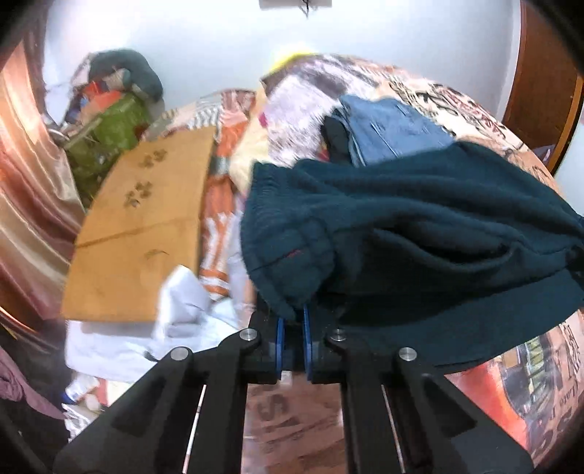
Query: Guess how far the point at (220, 128) is from the lens. Report lengths in cm. Roughly is fine.
Result: 60 centimetres
Query: Guess how far the point at (386, 352) is from the lens. Report lengths in cm. Roughly is fine.
Result: 7 centimetres
Query: Let me check the distance from the point at (386, 352) to the point at (220, 128). Report lengths in cm. Roughly is fine.
Result: 69 centimetres
Query: is the point at (342, 108) nearer to camera compared to the point at (258, 183)
(Y/N)
Result: N
Query: Let me check the distance from the point at (258, 183) to the point at (235, 353). Report lengths in cm. Roughly is fine.
Result: 14 centimetres
Query: Is the gap between the camera and the point at (235, 353) smaller than 4 centimetres? (Y/N)
Result: N
Query: In this photo, does the point at (314, 352) lie less than 10 centimetres from the point the shot was taken from? (Y/N)
Result: Y
Query: From the camera's point of view, is the point at (426, 219) more than 20 centimetres away? (Y/N)
Result: N
